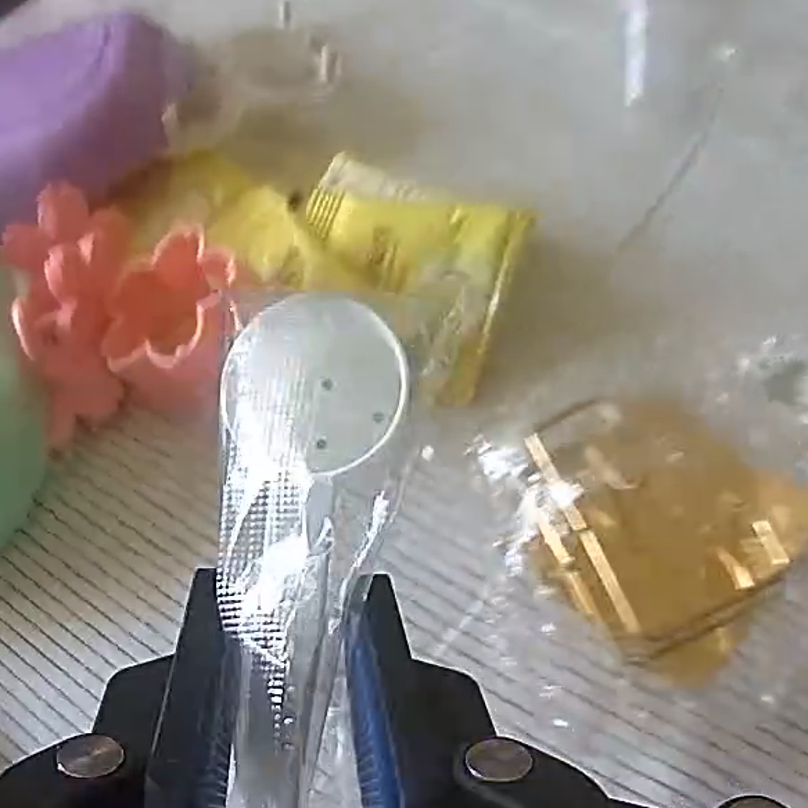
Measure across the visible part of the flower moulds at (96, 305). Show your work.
Physical size ≈ 6.8 cm
Edge pixels: (13, 330), (236, 264)
Size in the image = √((236 − 13)² + (330 − 264)²) = 233 px
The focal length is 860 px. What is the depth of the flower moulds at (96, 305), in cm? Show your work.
Depth = focal length × physical size / size in the image = 860 × 6.8 / 233 = 25.1 cm
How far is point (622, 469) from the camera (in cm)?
21.7
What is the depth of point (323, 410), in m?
0.139
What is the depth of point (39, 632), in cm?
22.2
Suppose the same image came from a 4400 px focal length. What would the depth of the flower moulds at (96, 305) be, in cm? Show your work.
Depth = focal length × physical size / size in the image = 4400 × 6.8 / 233 = 128.4 cm
